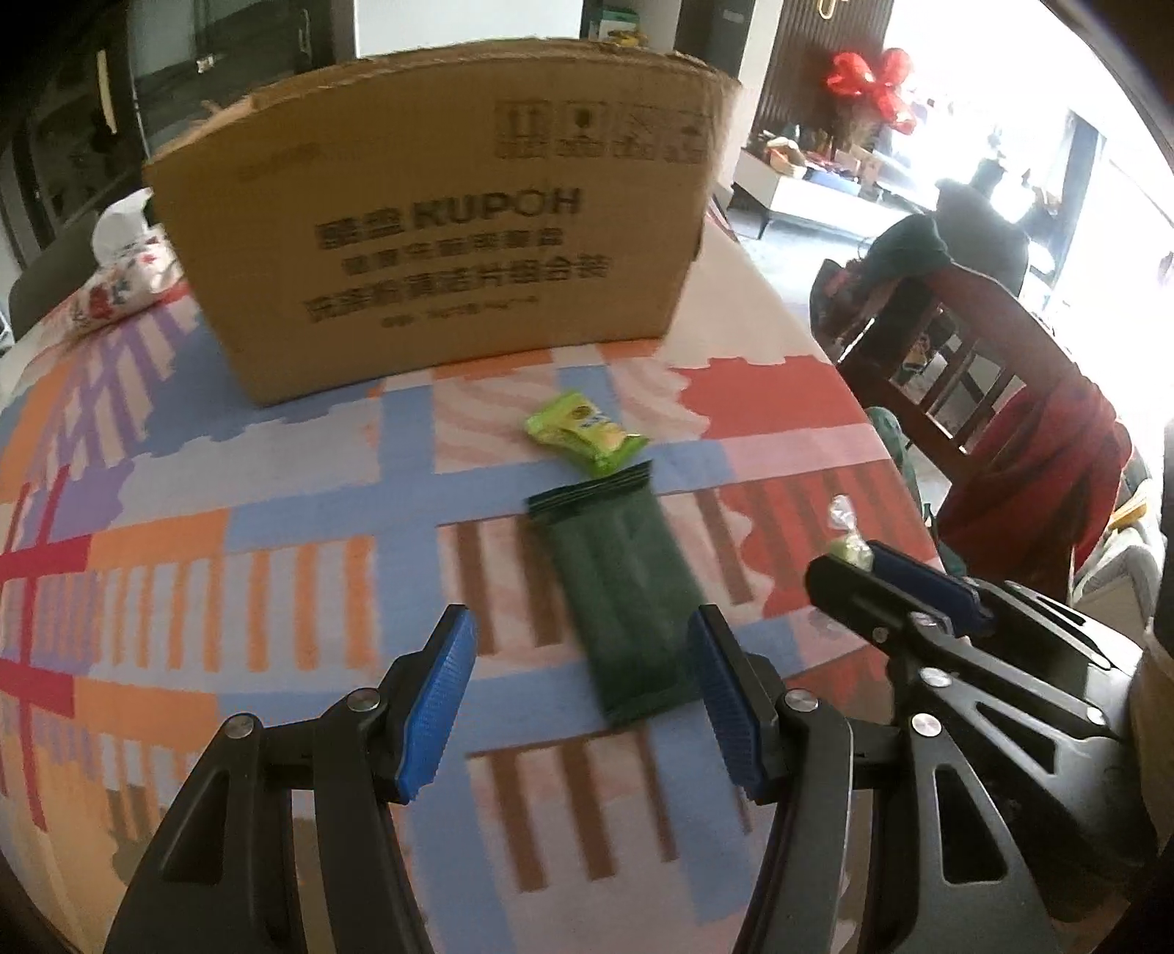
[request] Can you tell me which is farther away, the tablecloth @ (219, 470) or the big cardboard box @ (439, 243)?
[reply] tablecloth
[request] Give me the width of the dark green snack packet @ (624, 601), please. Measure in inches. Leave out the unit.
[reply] 1.8
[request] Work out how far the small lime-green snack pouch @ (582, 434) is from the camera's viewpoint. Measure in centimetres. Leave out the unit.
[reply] 18.3
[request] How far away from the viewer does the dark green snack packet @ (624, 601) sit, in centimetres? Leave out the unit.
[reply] 15.0
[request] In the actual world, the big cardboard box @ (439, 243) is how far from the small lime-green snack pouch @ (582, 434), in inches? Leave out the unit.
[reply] 3.9
